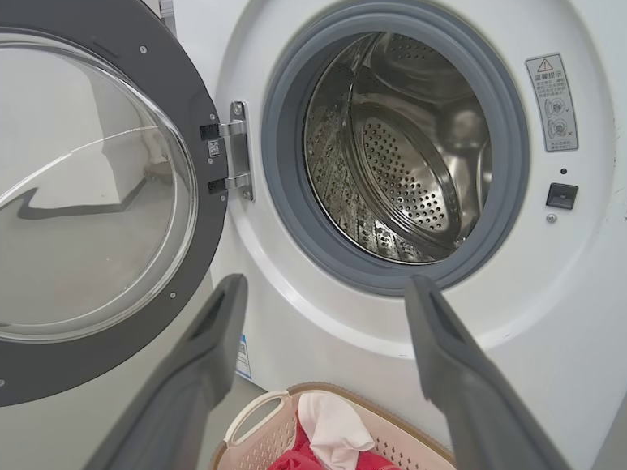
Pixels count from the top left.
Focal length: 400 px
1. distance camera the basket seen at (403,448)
The camera is 0.541 metres from the basket seen at (403,448).
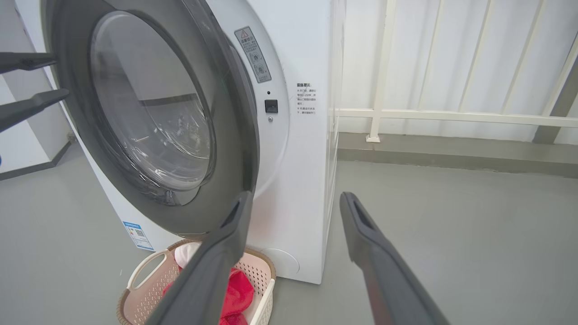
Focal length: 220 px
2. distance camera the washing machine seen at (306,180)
The camera is 0.431 metres from the washing machine seen at (306,180).
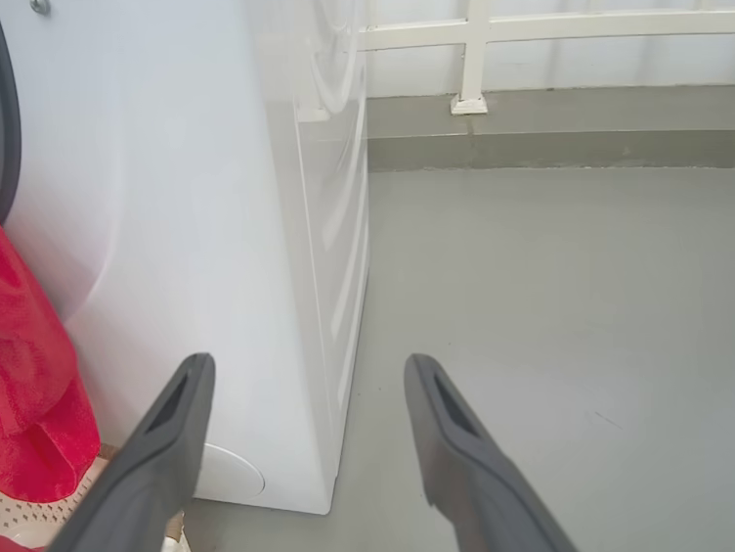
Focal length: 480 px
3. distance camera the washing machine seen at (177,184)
The camera is 0.242 metres from the washing machine seen at (177,184).
